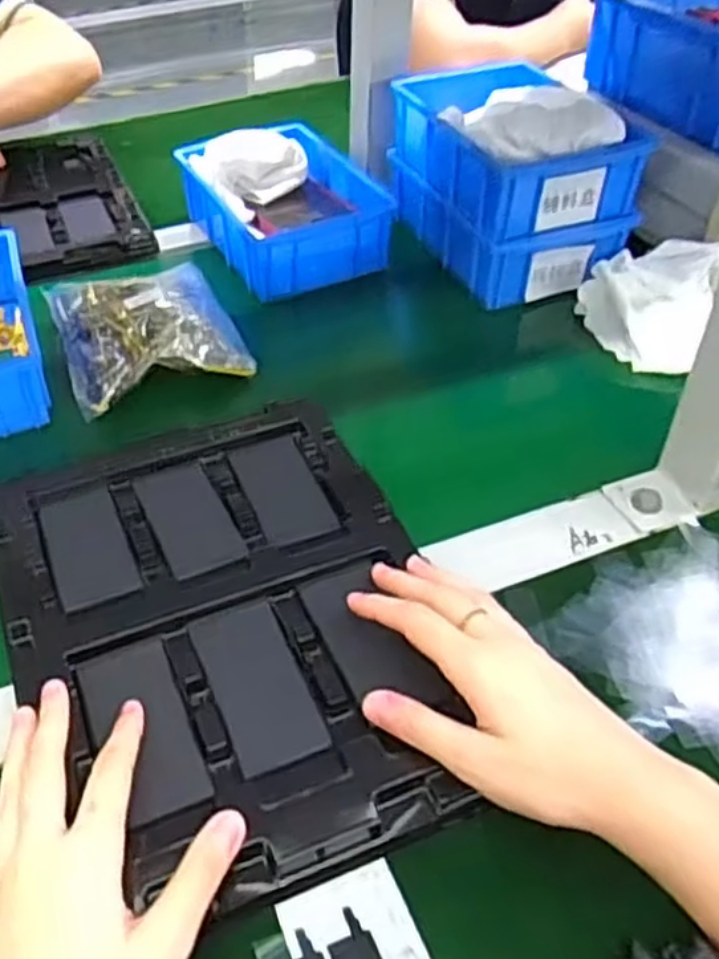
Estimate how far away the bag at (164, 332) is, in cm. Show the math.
Opposite edges: (67, 371), (235, 325)
Actual span ≈ 13.6 cm
Apparent span = √((235 - 67)² + (371 - 325)²) = 174 px
Focal length ≈ 850 px
Distance = focal length × actual span / apparent span = 850 × 13.6 / 174 = 66.4 cm
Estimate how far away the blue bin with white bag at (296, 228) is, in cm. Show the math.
Opposite edges: (207, 240), (385, 187)
Actual span ≈ 17.2 cm
Apparent span = √((385 - 207)² + (240 - 187)²) = 186 px
Distance = focal length × actual span / apparent span = 850 × 17.2 / 186 = 78.6 cm
